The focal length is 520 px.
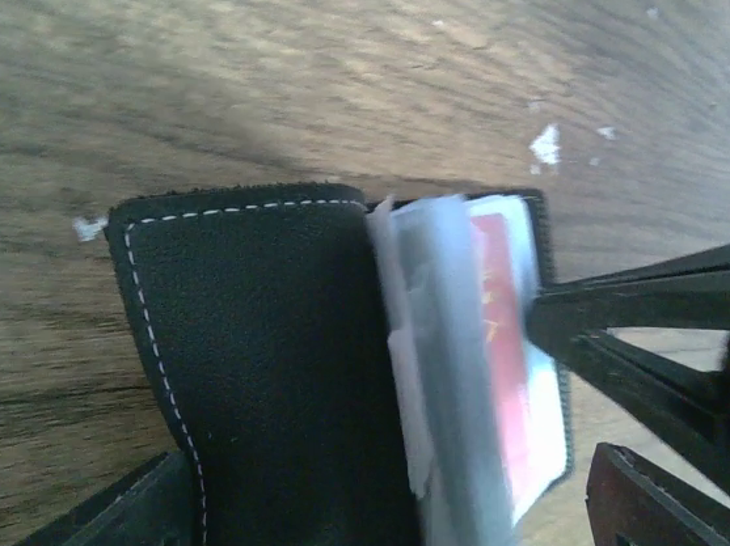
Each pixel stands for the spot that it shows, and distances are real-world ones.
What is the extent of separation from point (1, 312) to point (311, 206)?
2.29 inches

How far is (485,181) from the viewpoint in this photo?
6.45 inches

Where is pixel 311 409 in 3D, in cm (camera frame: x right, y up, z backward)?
(-1.1, -2.7, -10.3)

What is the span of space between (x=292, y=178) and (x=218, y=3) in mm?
41

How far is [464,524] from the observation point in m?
0.109

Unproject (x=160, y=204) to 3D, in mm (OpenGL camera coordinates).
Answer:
(-35, 12, -92)

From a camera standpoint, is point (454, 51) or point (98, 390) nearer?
point (98, 390)

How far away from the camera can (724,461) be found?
125 mm

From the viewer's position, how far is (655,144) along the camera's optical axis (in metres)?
0.231

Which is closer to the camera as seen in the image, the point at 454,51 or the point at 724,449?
the point at 724,449

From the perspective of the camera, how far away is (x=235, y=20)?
0.119 meters

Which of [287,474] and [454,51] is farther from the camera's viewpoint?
[454,51]

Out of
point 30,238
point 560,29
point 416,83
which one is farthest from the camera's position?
point 560,29

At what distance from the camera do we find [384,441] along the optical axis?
0.114m

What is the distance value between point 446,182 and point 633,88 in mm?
126

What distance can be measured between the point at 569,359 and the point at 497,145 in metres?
0.072

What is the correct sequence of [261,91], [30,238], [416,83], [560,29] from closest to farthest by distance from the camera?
1. [30,238]
2. [261,91]
3. [416,83]
4. [560,29]

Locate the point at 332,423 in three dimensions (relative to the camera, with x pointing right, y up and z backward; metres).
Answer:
(-0.007, -0.031, -0.105)

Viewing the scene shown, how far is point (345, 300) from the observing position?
110 mm

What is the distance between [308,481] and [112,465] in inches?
1.50

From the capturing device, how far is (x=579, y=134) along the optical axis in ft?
0.642

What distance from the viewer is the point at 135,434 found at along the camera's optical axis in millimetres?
103

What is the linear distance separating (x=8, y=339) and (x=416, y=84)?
116mm
